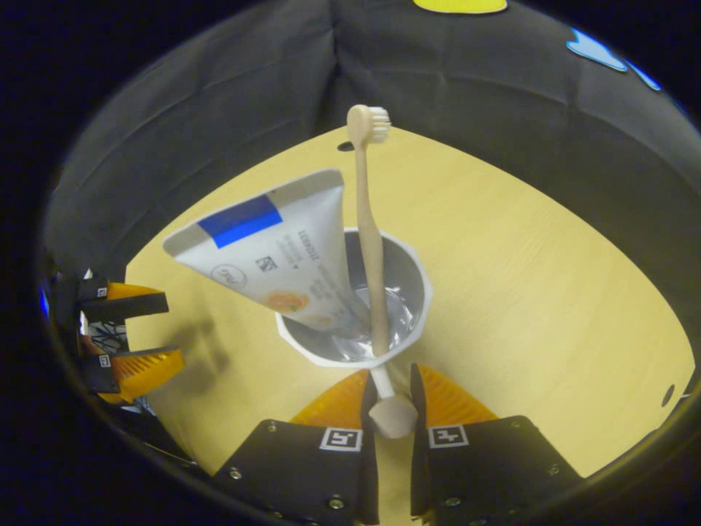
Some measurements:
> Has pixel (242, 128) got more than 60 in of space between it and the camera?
no
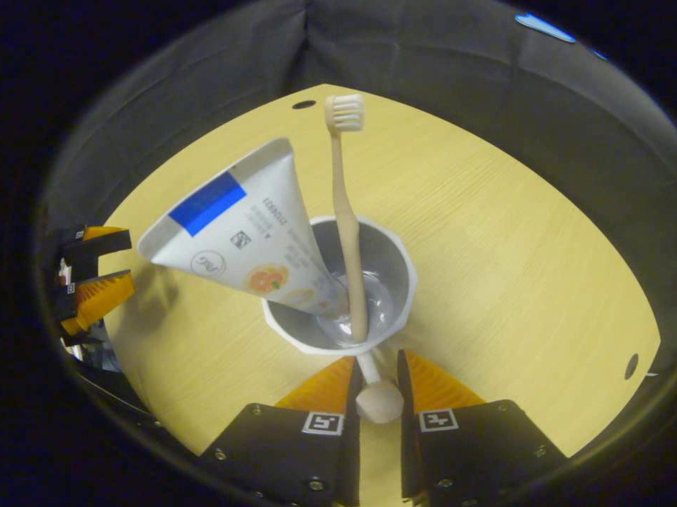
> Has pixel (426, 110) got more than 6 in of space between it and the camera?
yes
